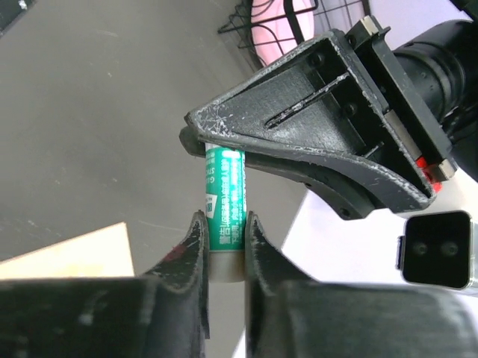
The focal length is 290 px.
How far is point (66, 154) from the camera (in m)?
0.362
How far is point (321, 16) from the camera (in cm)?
71.1
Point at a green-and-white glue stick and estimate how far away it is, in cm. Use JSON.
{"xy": [226, 212], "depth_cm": 13.0}
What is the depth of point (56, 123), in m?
0.348
